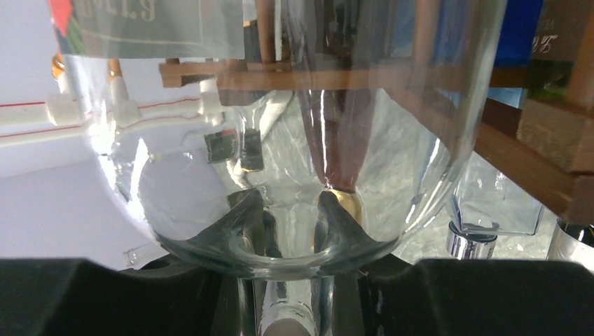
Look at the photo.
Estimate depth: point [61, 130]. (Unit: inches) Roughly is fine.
About 26 in.
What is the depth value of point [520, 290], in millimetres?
The camera is 31 mm from point [520, 290].
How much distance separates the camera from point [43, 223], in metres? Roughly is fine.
The depth is 0.80 m.
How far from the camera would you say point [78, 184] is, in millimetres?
I'd estimate 877 mm.
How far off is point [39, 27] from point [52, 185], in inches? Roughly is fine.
approx 22 in
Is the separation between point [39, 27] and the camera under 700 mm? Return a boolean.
true
